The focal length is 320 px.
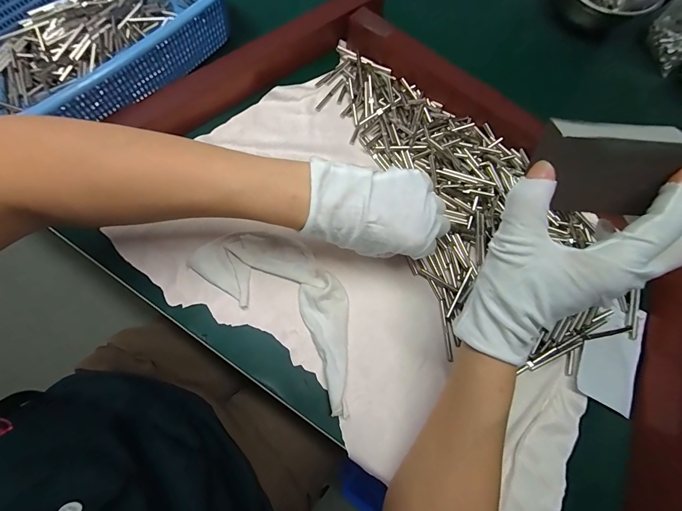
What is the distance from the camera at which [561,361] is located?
0.29 meters

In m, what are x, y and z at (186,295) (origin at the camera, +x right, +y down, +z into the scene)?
(-0.140, 0.036, 0.292)

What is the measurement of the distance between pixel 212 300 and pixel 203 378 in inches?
8.20

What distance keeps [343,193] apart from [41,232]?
2.115 feet

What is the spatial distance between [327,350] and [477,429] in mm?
127

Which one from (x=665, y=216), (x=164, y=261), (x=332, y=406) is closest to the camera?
(x=665, y=216)

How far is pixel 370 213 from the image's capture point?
0.24 meters

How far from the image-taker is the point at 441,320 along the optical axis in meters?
0.30

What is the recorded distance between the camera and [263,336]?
0.945 feet

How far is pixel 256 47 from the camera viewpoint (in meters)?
0.34

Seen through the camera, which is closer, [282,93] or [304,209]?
[304,209]

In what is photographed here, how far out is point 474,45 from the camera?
0.61 meters

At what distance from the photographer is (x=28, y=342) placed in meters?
0.59

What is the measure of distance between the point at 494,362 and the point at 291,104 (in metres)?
0.32

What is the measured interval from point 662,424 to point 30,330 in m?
0.89

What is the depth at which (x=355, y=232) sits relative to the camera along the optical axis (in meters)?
0.24

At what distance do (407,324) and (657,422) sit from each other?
219mm

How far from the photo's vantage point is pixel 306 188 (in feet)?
0.74

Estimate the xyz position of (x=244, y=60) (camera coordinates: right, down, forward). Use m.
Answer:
(-0.102, -0.208, 0.345)

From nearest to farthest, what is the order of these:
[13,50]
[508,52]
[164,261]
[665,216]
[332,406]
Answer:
[665,216], [332,406], [164,261], [13,50], [508,52]

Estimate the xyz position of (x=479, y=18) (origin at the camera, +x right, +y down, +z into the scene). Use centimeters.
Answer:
(24.9, -42.6, 58.4)

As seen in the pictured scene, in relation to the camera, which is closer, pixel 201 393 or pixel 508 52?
pixel 201 393

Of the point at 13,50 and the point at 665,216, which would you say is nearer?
the point at 665,216
